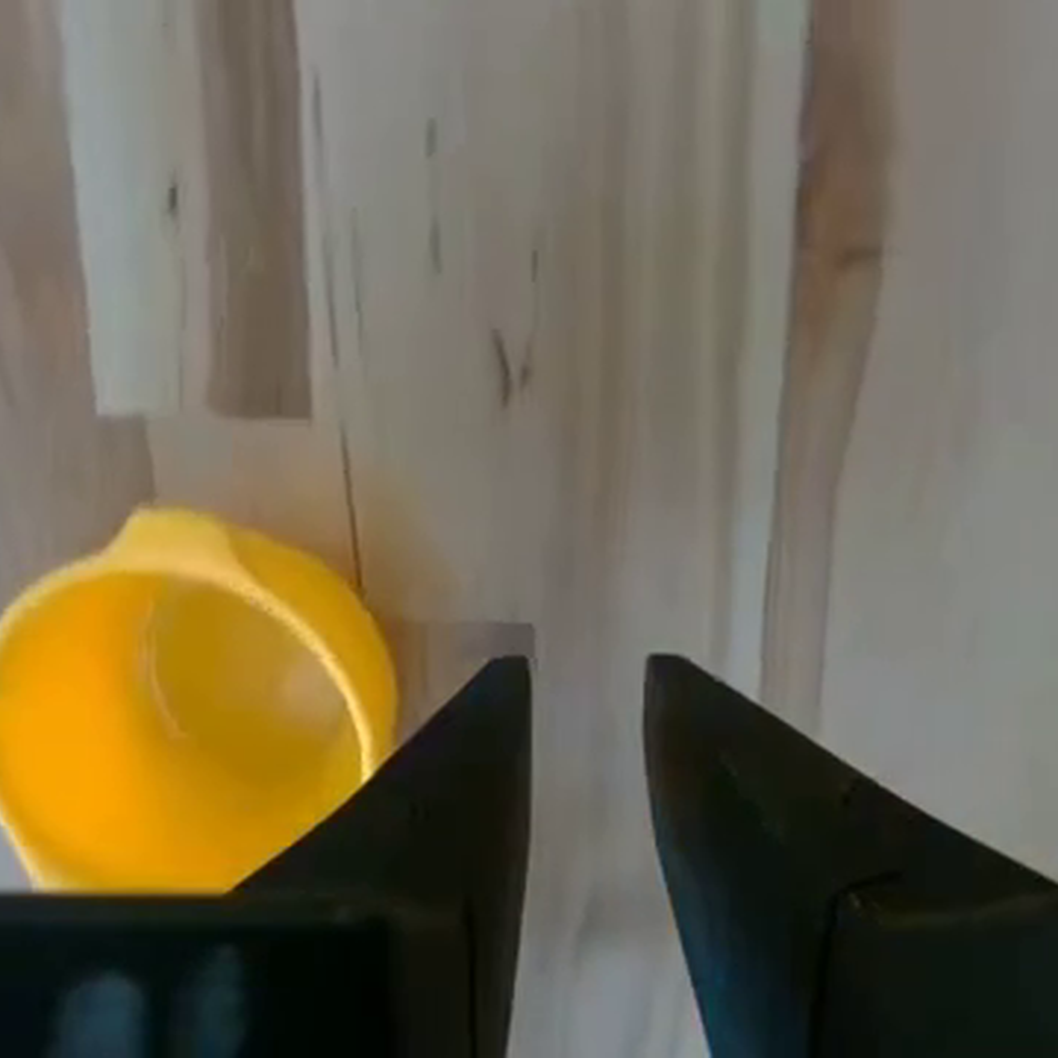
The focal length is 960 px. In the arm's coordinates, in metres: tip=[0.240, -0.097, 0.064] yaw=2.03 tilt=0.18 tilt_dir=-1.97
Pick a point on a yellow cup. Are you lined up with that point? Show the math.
Yellow cup: pixel (171, 715)
Spot straight below the gripper: (610, 551)
Error right in the picture ≈ -0.091 m
Error up in the picture ≈ -0.038 m
Picture right, in the arm's axes = (cos(yaw), sin(yaw)) = (cos(2.03), sin(2.03)) = (-0.443, 0.896)
Picture up, in the arm's axes = (-sin(yaw), cos(yaw)) = (-0.896, -0.443)
Move = error right × picture right + error up × picture up = -0.091 × (-0.443, 0.896) + (-0.038) × (-0.896, -0.443) = (0.074, -0.065) m
Target = tip + move = (0.240, -0.097) + (0.074, -0.065) = (0.314, -0.162) m
Length of the move = √(0.074² + (-0.065)²) = 0.098 m
Lined up (within 0.02 m)? 0.098 ≥ 0.02, so no
